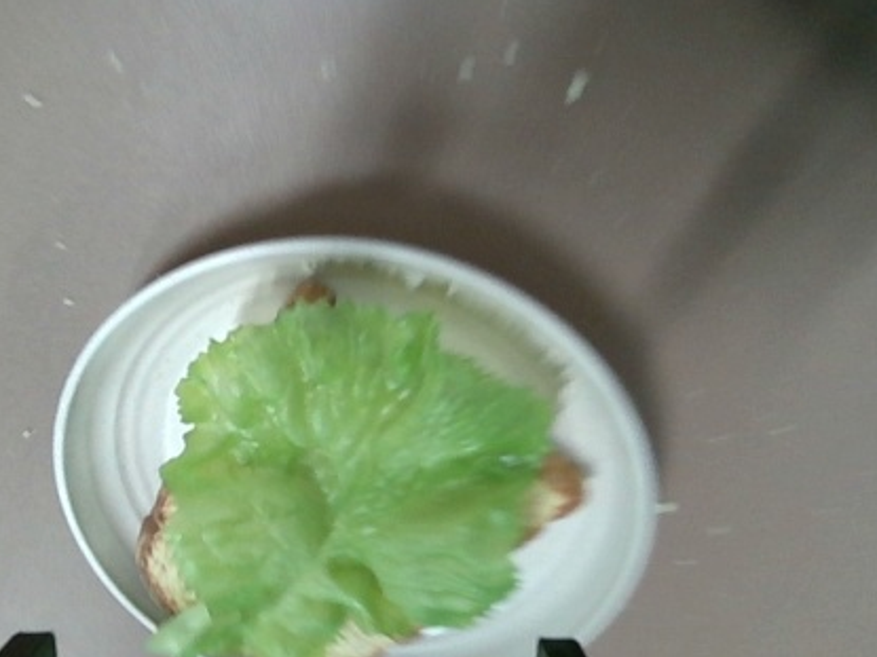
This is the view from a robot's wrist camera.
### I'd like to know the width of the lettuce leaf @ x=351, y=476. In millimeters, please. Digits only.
110

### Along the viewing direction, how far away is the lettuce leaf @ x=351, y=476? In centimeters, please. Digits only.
24

